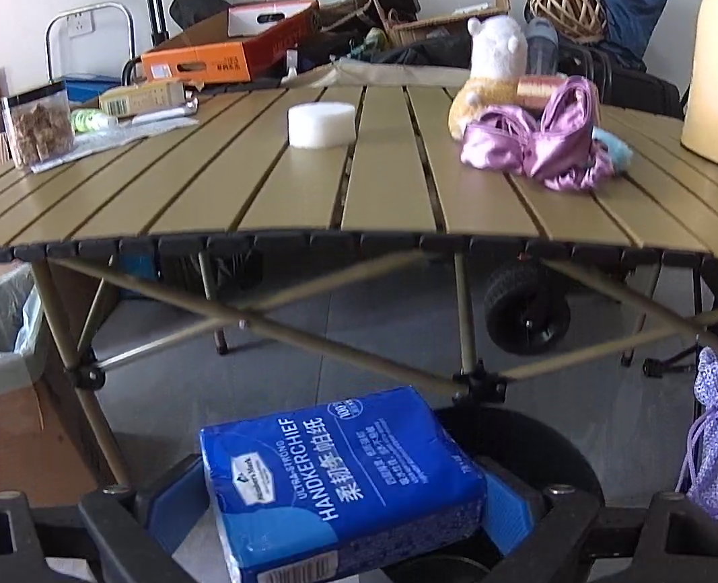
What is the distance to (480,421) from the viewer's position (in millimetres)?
468

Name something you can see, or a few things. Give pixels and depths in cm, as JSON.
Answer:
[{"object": "slatted olive tabletop", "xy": [392, 186], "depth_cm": 34.1}, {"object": "blue plastic-wrapped handkerchief tissue pack", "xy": [338, 487], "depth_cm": 11.8}]

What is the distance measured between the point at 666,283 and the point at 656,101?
543 millimetres

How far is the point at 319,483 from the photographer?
11.9cm

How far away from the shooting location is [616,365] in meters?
0.922

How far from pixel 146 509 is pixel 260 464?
0.110ft

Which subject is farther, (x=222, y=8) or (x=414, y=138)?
(x=222, y=8)

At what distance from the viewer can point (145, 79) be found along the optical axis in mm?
842

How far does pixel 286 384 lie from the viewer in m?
0.901

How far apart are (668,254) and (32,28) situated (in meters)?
1.657

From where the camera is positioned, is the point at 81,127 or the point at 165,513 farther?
the point at 81,127

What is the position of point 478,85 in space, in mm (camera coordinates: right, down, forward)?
(105, -183, 411)

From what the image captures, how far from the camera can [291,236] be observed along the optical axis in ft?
0.920

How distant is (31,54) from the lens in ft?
3.858

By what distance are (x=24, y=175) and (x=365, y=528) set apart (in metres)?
0.548

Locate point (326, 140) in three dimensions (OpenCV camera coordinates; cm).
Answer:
(-2.8, -13.2, 42.5)

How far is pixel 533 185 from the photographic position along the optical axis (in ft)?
1.132

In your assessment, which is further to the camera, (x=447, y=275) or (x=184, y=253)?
(x=447, y=275)
